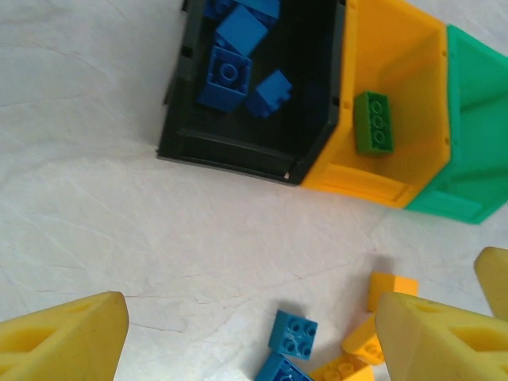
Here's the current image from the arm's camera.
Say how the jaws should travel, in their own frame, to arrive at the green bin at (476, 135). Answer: Right: 26.7 cm; down: 2.7 cm; forward: 28.7 cm
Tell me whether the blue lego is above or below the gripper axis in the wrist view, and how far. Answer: Down: 14.9 cm
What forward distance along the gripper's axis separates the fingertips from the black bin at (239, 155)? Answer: 15.9 cm
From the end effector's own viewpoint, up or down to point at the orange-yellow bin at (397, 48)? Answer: Up
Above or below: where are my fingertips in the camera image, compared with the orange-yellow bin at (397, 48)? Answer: Below
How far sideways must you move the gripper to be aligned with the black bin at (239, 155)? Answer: Left: 0.8 cm
